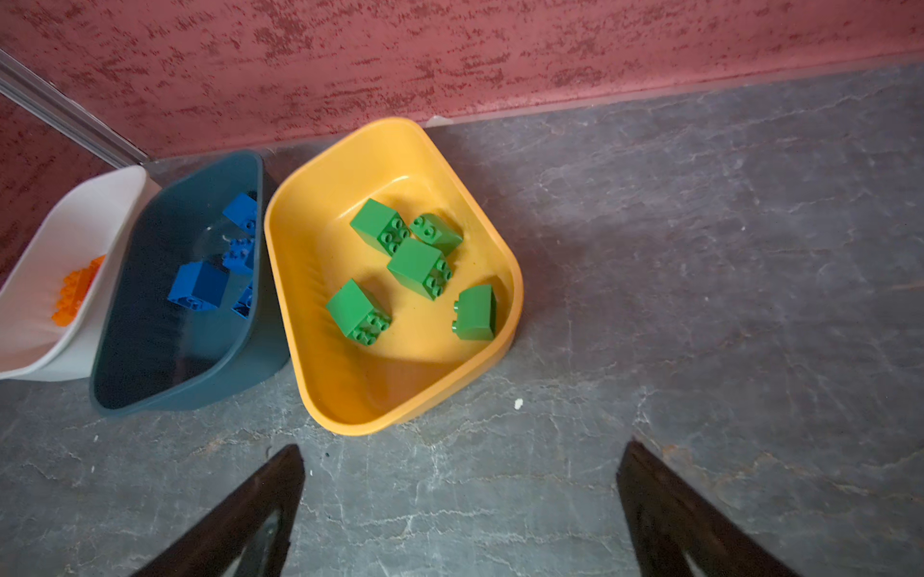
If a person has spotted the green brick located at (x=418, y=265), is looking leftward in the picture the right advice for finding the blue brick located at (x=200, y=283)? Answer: yes
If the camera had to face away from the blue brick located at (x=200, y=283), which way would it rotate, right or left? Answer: right
